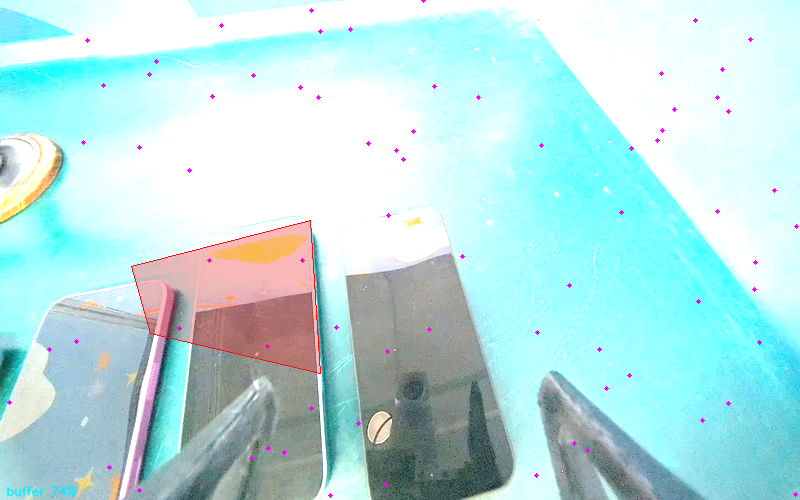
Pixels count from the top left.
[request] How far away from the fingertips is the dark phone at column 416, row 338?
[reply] 69mm
